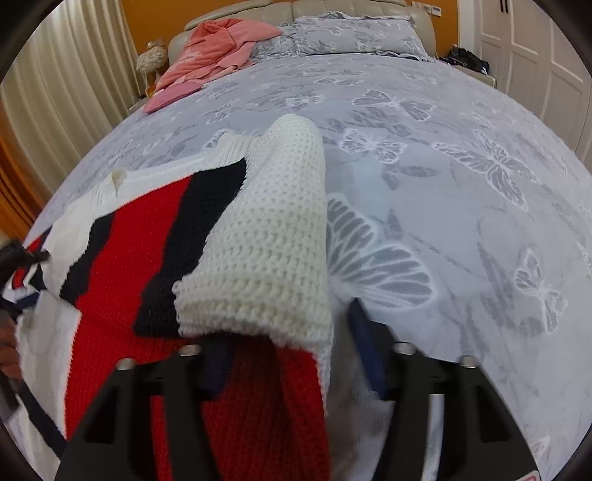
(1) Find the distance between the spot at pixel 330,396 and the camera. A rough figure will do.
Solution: approx. 0.09 m
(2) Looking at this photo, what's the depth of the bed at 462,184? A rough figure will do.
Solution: approx. 0.17 m
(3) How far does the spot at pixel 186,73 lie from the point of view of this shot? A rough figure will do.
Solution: approx. 0.79 m
